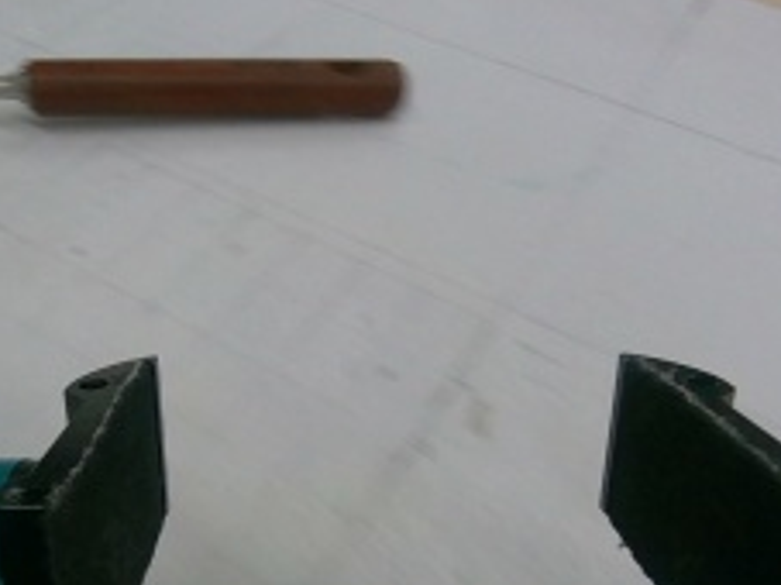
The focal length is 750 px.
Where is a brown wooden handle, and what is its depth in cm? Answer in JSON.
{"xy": [225, 87], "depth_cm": 24.7}
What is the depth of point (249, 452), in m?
0.172
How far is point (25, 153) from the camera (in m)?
0.238
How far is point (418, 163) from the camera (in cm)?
24.7
